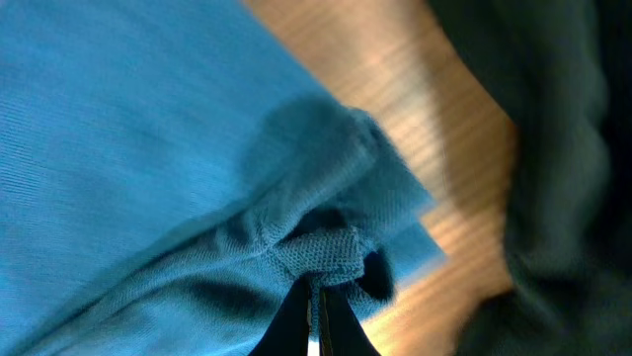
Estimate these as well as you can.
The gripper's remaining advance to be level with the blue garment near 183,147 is 32 mm.
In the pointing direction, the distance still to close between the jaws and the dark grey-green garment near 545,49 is 15 mm.
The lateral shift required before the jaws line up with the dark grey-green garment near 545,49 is 59 mm right.
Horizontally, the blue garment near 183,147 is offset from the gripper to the left.
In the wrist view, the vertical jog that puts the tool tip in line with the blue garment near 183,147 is 34 mm up.
